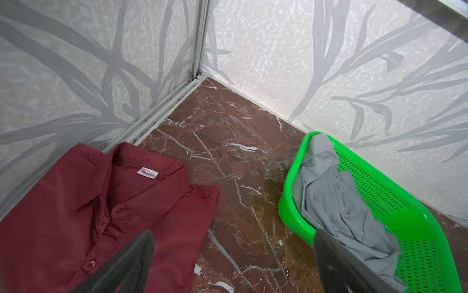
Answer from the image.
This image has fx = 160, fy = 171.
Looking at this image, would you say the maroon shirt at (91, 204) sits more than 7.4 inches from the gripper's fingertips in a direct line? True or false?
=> True
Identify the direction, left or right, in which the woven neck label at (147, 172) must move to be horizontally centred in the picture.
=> Right
